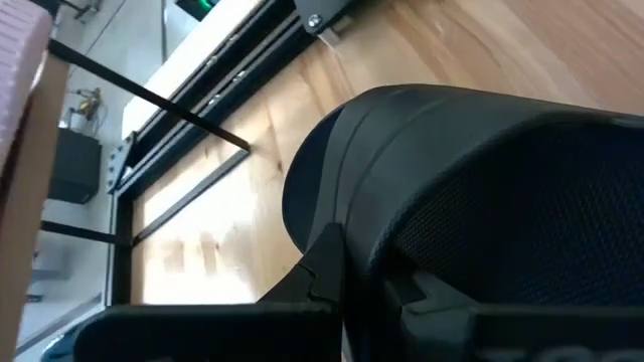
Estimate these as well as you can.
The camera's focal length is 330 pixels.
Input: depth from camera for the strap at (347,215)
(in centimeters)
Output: 9.9 cm
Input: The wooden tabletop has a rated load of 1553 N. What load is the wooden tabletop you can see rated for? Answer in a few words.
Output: 1553 N
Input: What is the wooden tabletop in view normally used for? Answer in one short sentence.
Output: It is normally used as a flat surface to put things on or work at.
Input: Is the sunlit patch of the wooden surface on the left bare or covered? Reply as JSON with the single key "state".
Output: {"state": "bare"}
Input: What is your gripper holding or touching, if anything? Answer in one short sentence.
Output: My gripper is at the edge of a dark, wide strap and appears to be touching it.
